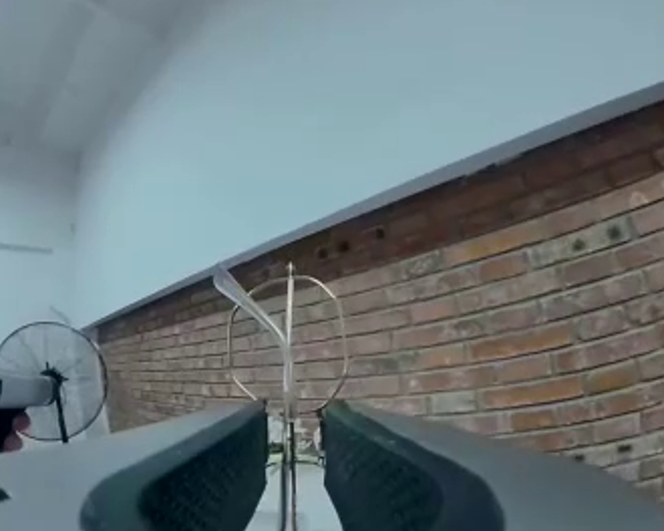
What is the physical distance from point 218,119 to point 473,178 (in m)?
0.919

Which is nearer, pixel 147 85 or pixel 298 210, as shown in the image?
pixel 298 210

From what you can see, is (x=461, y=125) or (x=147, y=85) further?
(x=147, y=85)

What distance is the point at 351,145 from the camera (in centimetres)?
72.5

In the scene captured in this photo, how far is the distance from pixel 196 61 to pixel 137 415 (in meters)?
2.047

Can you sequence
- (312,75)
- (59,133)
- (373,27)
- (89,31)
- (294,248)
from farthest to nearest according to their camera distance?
(59,133) > (89,31) > (294,248) > (312,75) > (373,27)

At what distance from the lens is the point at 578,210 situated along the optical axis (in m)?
0.565

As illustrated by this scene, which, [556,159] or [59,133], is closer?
[556,159]

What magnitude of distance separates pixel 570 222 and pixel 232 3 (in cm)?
156.9

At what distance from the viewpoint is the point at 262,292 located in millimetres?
1046

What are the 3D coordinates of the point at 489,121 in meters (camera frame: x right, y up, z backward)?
(0.326, 0.287, -0.550)

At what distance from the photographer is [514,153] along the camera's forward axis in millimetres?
593

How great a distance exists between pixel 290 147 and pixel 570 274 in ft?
2.525

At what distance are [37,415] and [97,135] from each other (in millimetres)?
2213

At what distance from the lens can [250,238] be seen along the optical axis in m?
0.896

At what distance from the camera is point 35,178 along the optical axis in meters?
1.872

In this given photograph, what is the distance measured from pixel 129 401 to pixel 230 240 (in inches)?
61.14

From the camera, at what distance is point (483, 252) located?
0.677 metres

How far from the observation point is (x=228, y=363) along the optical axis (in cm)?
112.6

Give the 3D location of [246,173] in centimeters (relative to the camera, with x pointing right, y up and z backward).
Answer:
(-27.3, 29.5, -92.5)

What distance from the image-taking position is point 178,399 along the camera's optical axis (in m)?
1.317

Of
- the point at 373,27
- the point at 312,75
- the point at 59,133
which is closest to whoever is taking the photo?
the point at 373,27

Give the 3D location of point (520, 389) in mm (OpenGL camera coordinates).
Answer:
(421, -276, -608)
